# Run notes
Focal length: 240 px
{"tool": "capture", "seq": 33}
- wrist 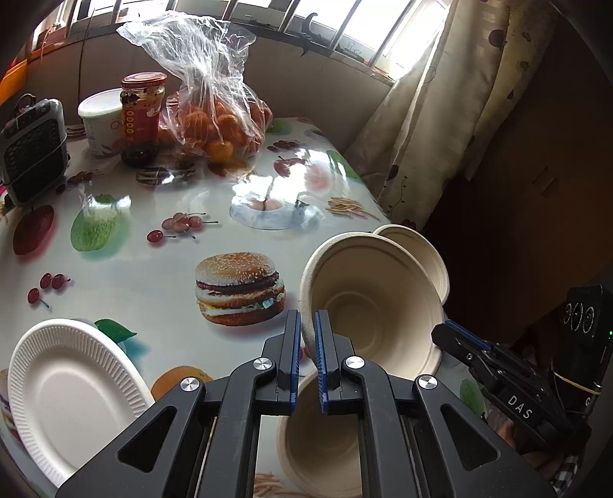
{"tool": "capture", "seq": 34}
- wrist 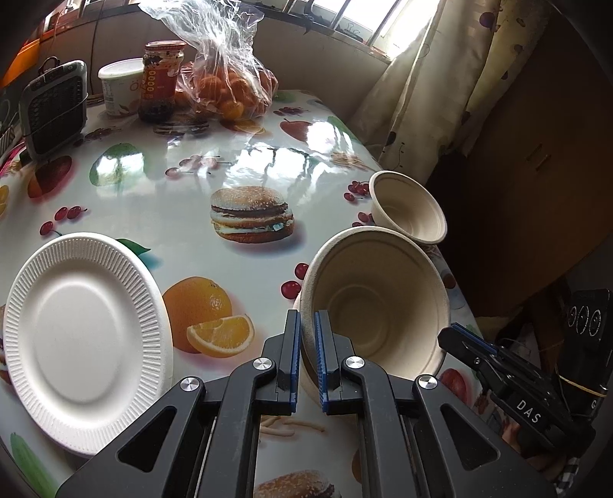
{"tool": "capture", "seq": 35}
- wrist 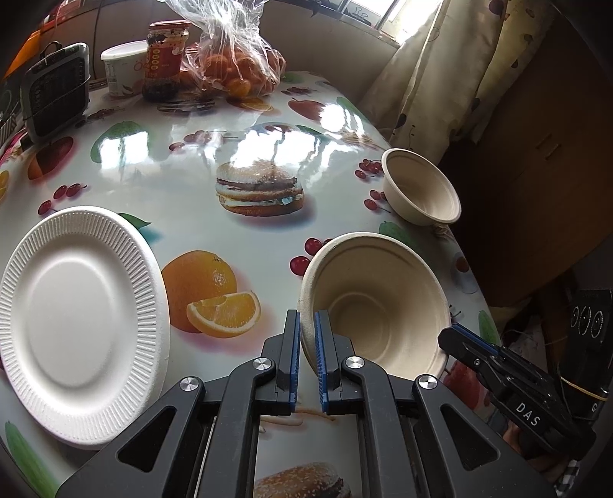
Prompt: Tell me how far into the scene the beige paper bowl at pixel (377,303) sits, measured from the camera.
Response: 8.0in

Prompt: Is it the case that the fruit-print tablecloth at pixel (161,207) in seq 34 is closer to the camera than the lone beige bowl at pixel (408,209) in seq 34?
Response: Yes

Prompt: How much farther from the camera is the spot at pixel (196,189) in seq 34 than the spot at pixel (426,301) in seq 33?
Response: 2.2in

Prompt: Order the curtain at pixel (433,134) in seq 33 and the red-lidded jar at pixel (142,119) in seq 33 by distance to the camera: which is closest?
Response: The red-lidded jar

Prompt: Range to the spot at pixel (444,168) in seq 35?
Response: 32.5in

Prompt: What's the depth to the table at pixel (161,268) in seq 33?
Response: 8.2in

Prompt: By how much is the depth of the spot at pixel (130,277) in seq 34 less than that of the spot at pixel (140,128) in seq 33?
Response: 3.3in

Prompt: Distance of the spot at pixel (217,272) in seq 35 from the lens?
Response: 6.9in

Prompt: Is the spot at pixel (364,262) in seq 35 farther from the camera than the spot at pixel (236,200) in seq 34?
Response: No

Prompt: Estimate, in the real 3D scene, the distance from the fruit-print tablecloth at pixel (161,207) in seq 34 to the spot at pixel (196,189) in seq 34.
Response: 1.8in

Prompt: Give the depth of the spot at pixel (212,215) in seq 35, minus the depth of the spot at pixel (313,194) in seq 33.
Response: -6.9in

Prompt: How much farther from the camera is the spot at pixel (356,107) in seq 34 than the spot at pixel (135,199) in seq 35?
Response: 19.5in

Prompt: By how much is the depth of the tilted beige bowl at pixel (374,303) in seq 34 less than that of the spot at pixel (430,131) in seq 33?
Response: 8.6in

